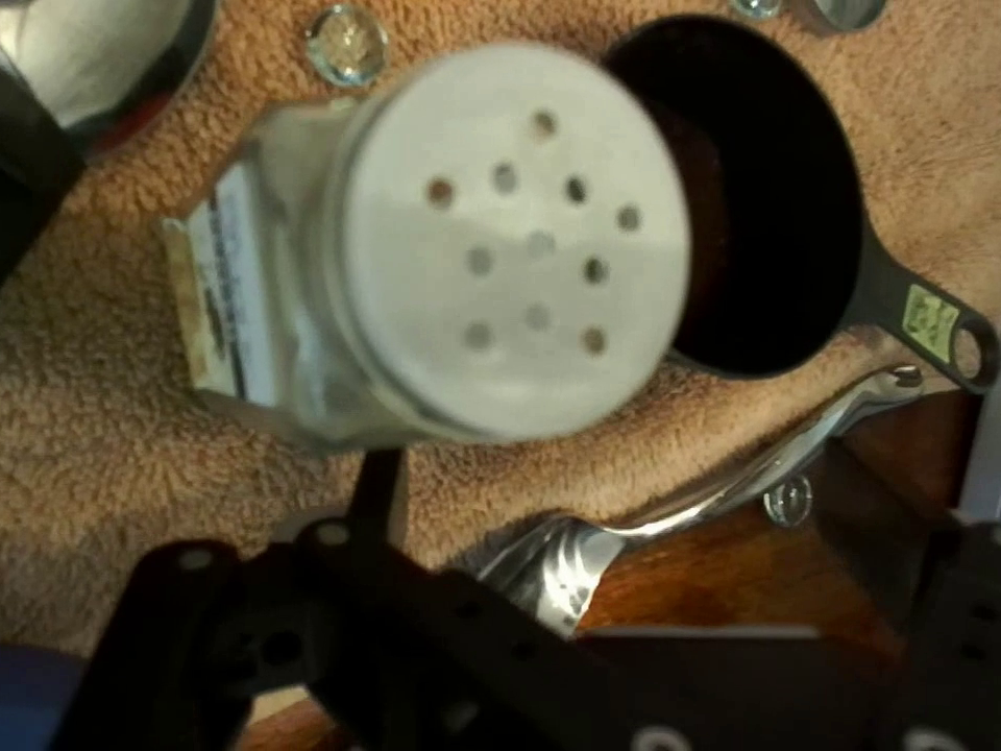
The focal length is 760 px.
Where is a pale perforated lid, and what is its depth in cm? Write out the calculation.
Pixel: (516, 245)
Edge pixels: (495, 44), (535, 436)
Size in the image = sqrt((535 - 495)**2 + (436 - 44)**2) = 394 px
Physical size ~ 3.9 cm
Distance from the camera = focal length * physical size / size in the image = 760 * 3.9 / 394 = 7.5 cm
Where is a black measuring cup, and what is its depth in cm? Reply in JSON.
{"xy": [773, 208], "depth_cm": 21.4}
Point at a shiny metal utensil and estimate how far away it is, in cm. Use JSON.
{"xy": [680, 507], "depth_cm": 22.4}
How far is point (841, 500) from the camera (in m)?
0.15
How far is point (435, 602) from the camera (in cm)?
9.2
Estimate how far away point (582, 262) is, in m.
0.08
